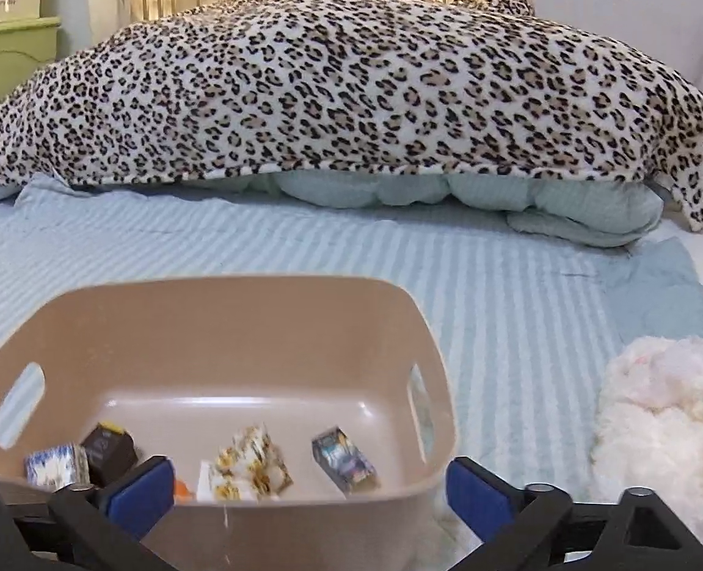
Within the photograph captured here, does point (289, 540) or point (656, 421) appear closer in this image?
point (289, 540)

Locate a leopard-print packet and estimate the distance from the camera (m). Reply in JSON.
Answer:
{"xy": [252, 465], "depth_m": 0.277}

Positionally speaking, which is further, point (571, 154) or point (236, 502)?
point (571, 154)

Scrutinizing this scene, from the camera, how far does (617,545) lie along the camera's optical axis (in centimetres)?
6.0

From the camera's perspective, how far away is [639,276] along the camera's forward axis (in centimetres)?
60.1

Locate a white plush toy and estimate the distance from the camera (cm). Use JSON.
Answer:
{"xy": [686, 435], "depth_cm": 24.3}

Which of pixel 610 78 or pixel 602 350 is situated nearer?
pixel 602 350

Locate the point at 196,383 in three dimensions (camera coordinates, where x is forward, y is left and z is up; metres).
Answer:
(0.374, 0.135, -0.084)

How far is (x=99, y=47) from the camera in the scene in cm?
78.1

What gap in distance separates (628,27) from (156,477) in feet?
4.870

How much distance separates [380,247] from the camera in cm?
65.3

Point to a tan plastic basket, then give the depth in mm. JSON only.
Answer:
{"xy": [222, 306], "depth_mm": 349}

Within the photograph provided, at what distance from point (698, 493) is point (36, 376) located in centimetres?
57.0

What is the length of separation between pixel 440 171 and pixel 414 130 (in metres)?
0.075

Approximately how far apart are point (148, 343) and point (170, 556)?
20.4cm

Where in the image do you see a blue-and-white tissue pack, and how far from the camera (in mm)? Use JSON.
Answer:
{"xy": [56, 465], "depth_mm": 248}

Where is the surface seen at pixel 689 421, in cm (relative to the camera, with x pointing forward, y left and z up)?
(25.2, -24.7, -8.5)

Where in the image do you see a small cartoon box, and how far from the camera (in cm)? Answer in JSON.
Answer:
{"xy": [343, 460], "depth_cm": 30.5}

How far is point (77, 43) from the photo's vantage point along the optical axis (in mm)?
1255

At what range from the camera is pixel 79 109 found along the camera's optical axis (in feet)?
2.448

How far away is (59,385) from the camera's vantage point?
12.40 inches

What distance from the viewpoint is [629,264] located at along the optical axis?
643 mm

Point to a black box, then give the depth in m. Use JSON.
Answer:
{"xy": [111, 450], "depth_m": 0.285}
